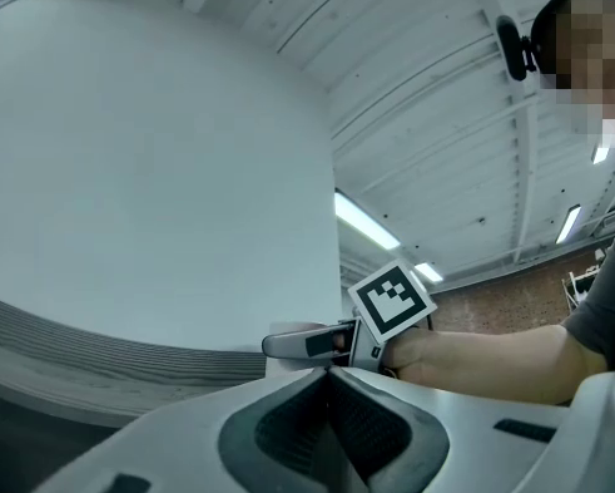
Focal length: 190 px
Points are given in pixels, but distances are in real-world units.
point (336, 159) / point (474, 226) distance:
2.36 meters.
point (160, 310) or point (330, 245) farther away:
Point (330, 245).
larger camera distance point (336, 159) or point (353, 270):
Point (353, 270).
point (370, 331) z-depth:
0.16 meters.
